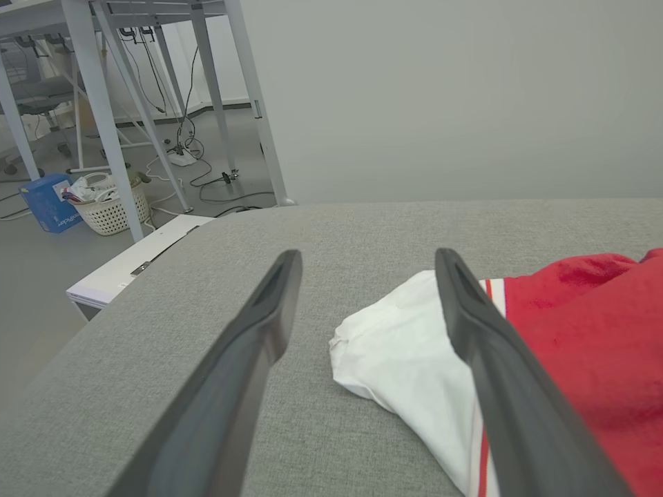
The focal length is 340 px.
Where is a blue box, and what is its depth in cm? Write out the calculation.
Location: (55, 212)
Edge pixels: (41, 177), (63, 230)
Span in pixels = sqrt((63 - 41)^2 + (230 - 177)^2) = 57 px
Physical span ≈ 21.8 cm
Distance = focal length * physical span / span in pixels = 340 * 21.8 / 57 = 130.0 cm
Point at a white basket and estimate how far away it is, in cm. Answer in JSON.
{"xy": [104, 218], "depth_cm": 121.9}
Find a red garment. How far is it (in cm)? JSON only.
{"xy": [660, 333], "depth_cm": 18.1}
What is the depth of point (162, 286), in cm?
34.9
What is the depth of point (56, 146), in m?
2.201
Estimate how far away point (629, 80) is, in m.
0.487
